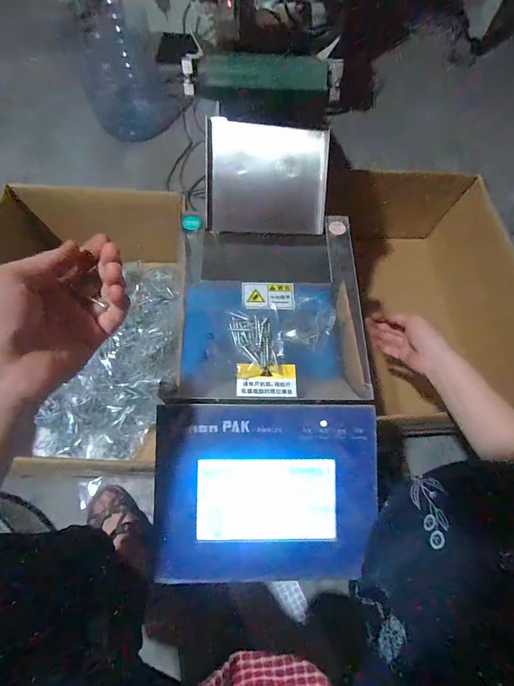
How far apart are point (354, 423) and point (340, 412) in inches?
0.77

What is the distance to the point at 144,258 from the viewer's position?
88.9cm

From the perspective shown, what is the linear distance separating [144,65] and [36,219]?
687mm

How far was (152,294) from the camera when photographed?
74.4 centimetres

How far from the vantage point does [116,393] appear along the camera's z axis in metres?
0.661

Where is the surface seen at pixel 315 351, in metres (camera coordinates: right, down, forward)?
(0.090, 0.014, 0.515)

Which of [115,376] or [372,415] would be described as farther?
[115,376]

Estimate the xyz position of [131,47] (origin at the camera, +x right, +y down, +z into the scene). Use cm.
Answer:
(-37.9, -89.2, 101.0)

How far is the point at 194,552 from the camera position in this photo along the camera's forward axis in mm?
375

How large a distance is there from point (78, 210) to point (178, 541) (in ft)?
2.444

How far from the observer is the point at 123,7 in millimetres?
959

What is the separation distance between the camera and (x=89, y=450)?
0.656 metres

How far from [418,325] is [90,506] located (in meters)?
0.670

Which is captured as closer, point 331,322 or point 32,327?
point 32,327

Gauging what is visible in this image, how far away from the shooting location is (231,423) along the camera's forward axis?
0.379 meters

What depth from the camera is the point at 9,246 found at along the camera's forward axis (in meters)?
0.677

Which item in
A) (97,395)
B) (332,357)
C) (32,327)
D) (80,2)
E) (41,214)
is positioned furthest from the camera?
(80,2)

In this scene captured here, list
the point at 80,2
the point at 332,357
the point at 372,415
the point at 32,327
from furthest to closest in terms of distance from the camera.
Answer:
the point at 80,2 > the point at 332,357 > the point at 372,415 > the point at 32,327

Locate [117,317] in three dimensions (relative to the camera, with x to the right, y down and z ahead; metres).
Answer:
(-0.118, -0.022, 0.283)

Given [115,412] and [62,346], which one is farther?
[115,412]

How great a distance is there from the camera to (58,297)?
0.251 metres

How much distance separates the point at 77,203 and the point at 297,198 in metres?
0.560

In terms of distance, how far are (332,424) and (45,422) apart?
56.0 centimetres
